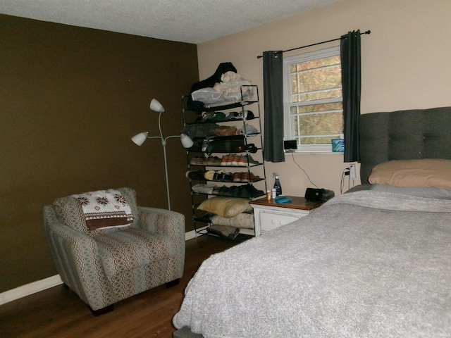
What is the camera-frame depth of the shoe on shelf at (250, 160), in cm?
380.9
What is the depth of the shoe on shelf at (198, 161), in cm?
418.0
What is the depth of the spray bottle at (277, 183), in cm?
366.4
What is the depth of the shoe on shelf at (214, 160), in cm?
404.3
